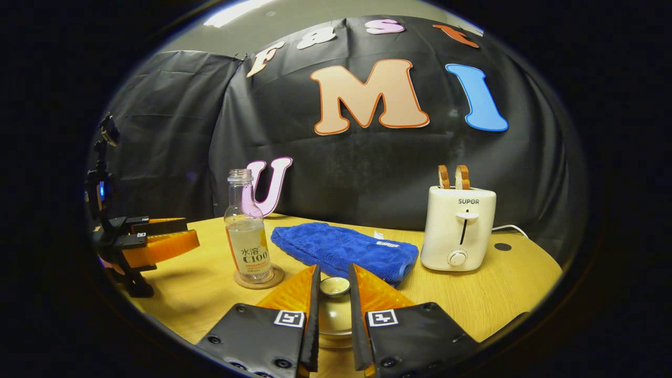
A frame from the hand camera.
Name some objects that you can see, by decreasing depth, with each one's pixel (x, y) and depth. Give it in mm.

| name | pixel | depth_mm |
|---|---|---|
| colorful letter cutout | [279, 165] | 701 |
| colorful letter cutout | [389, 80] | 437 |
| blue towel | [333, 248] | 340 |
| bread slice | [443, 178] | 311 |
| bread slice | [461, 172] | 291 |
| round wooden coaster | [279, 273] | 265 |
| white toaster | [459, 223] | 222 |
| clear plastic bottle | [245, 230] | 215 |
| small metal bowl | [331, 287] | 112 |

